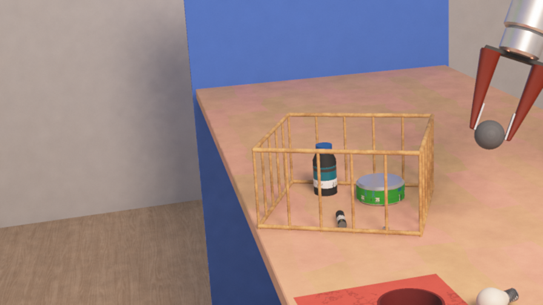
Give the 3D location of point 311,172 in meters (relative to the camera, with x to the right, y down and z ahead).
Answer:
(0.078, 0.040, 1.594)

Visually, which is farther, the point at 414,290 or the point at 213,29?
the point at 213,29

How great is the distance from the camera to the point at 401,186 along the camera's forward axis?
1.397 m

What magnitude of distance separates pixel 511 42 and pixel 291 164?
0.521 meters

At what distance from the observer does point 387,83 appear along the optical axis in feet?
7.668

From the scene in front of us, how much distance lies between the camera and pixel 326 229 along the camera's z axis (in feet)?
4.248

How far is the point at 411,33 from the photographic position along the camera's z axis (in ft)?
8.173

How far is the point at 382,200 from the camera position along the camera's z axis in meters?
1.387

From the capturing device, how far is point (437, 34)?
2507 millimetres

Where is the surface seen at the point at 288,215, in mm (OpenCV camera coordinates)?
(28, 101, 1306)

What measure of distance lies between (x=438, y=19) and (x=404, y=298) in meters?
1.712

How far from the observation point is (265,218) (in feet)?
4.450

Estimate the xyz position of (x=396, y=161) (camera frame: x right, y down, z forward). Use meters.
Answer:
(0.251, 0.018, 1.631)

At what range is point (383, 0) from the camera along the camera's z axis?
2.447 meters

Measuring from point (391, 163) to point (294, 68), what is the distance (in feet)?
2.939

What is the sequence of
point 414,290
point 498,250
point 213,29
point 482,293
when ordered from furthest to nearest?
point 213,29 → point 498,250 → point 482,293 → point 414,290

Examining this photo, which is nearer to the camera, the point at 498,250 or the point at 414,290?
the point at 414,290

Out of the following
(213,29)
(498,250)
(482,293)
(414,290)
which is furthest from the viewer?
(213,29)

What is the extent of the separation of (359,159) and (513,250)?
51.7 cm

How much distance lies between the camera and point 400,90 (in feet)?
7.340

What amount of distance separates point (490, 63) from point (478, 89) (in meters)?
0.040

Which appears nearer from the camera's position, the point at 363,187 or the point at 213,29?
the point at 363,187

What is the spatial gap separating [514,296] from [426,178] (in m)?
0.344
